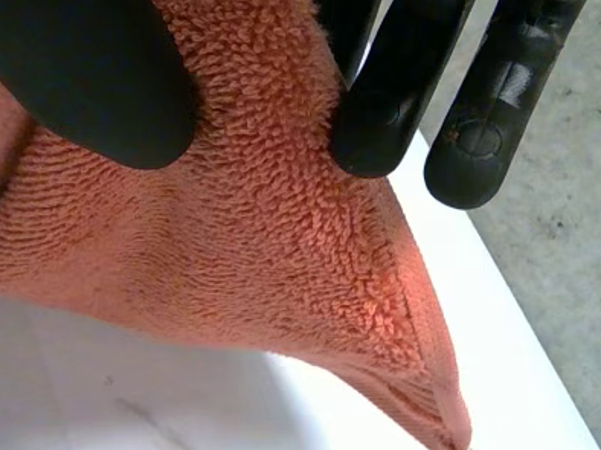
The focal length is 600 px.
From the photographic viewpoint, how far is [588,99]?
0.60 m

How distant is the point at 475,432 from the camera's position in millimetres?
415

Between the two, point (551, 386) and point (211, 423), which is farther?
point (551, 386)

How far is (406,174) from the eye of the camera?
57.1cm

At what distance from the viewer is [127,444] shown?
0.21 m

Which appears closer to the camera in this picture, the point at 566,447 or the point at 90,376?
the point at 90,376

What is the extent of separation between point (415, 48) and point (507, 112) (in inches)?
0.92

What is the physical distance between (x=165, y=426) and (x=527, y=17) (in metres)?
0.18

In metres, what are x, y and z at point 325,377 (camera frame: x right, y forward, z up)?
(0.013, 0.314, -0.078)

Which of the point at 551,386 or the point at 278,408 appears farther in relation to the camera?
the point at 551,386

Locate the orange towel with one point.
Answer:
(241,226)

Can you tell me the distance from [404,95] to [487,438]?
1.193ft

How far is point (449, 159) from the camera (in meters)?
0.12

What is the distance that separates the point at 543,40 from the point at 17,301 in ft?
0.58

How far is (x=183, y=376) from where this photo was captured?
24.3cm

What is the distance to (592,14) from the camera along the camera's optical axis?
0.59 meters

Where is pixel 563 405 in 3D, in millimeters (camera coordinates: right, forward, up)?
(252, 593, -172)

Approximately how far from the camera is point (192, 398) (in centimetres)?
24.1
